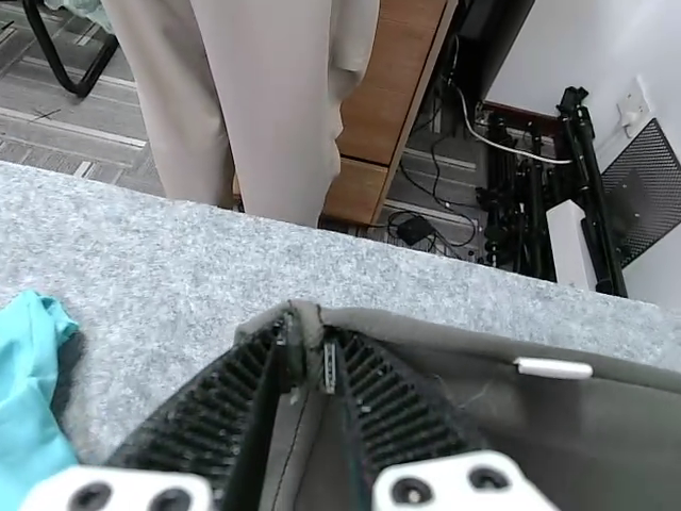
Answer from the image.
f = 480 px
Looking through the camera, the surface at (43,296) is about 0.257 meters away.
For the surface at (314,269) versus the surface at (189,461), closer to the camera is the surface at (189,461).
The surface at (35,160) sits 1.236 meters from the camera.
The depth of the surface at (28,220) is 0.293 meters.
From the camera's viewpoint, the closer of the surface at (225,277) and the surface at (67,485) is the surface at (67,485).
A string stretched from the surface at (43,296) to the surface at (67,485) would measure 0.218 meters.
